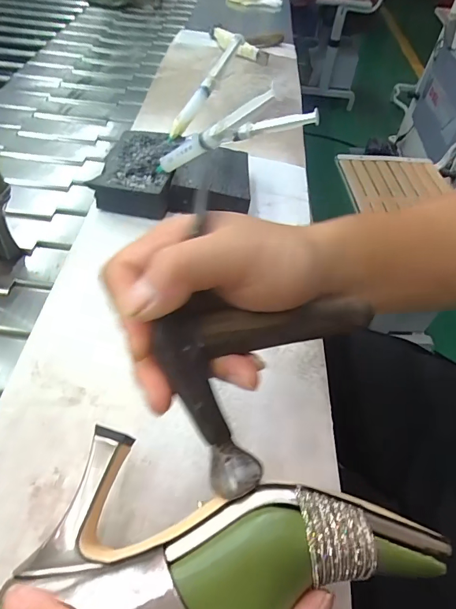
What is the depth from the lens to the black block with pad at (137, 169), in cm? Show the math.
Opposite edges: (138, 131), (124, 215)
Actual size across the line of sight ≈ 9.8 cm
Apparent size = sqrt((138 - 124)^2 + (215 - 131)^2) = 85 px
Focal length ≈ 390 px
Distance from the camera = focal length * actual size / apparent size = 390 * 9.8 / 85 = 45.0 cm
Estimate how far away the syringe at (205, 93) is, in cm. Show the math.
Opposite edges: (242, 37), (169, 139)
Actual size across the line of sight ≈ 15.7 cm
Apparent size = sqrt((242 - 169)^2 + (139 - 37)^2) = 125 px
Distance from the camera = focal length * actual size / apparent size = 390 * 15.7 / 125 = 49.0 cm
